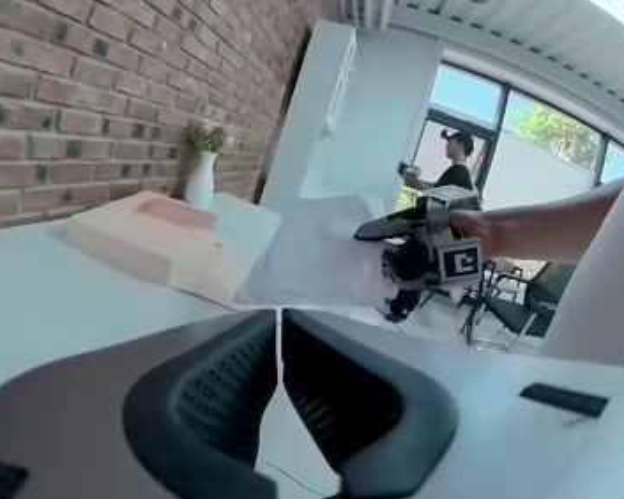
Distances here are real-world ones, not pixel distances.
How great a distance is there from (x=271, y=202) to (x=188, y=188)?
3.120 ft

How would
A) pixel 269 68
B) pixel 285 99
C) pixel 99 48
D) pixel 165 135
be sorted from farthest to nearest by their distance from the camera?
pixel 285 99, pixel 269 68, pixel 165 135, pixel 99 48

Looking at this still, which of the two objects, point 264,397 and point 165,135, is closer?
point 264,397

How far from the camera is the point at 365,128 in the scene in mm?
2854

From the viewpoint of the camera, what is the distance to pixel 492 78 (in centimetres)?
276.1

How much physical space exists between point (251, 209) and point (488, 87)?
3.632 m

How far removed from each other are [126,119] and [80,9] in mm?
308

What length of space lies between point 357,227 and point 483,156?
361.7 cm

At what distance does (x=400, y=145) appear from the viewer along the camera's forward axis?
289.9 centimetres

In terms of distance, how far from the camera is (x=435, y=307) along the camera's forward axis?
10.165 feet

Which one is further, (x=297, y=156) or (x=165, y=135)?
(x=297, y=156)

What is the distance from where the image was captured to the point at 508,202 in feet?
10.657

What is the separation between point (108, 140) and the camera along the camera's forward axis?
53.6 centimetres

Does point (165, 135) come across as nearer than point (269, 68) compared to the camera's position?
Yes

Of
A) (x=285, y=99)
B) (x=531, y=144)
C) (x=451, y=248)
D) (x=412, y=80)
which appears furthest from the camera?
(x=531, y=144)

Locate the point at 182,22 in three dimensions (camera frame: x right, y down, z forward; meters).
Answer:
(-0.379, -0.659, 0.547)

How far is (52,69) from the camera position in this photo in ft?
0.993

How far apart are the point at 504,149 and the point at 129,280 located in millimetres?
4127

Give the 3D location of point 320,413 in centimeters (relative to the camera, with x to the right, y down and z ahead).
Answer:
(0.4, 6.2, 9.9)

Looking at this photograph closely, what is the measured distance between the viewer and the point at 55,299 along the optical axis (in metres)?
0.324

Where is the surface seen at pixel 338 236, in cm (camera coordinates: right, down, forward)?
(4.4, -2.1, 44.4)

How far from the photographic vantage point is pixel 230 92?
39.31 inches

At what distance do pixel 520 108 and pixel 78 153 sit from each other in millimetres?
4467
